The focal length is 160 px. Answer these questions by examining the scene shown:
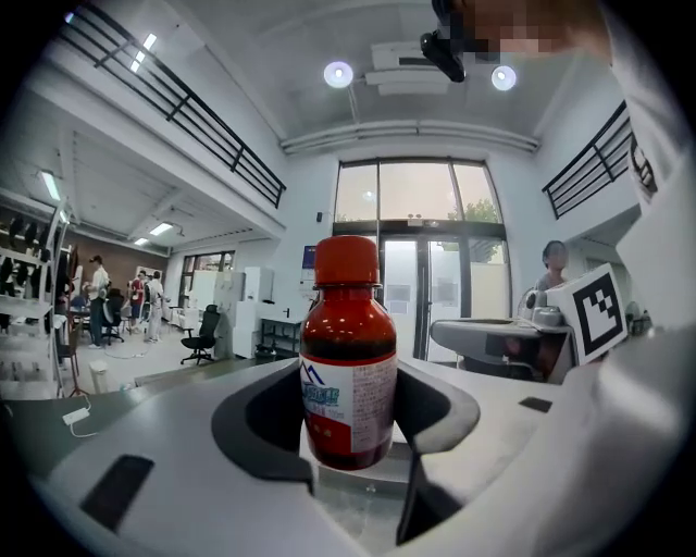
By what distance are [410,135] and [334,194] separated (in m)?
2.216

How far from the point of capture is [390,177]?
10.600ft

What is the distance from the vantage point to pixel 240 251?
3.520 metres

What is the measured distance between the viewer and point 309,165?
3.447m

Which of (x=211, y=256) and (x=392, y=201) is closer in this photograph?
(x=392, y=201)

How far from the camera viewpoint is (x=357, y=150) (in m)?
3.241

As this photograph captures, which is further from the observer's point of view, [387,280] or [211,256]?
[211,256]

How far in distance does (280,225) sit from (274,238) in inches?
11.60

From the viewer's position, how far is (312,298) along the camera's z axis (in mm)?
2906

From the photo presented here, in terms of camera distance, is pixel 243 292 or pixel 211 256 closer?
pixel 243 292

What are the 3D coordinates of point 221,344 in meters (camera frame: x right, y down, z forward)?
(-2.519, 1.348, 2.734)

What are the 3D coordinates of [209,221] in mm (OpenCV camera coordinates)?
(-2952, -1234, 2856)

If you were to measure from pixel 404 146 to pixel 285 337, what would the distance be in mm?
4681

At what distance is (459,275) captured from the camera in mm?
2641

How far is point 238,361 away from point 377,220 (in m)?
3.680

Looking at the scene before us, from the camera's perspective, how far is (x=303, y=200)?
10.790 ft

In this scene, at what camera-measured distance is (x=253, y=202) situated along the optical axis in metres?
2.386
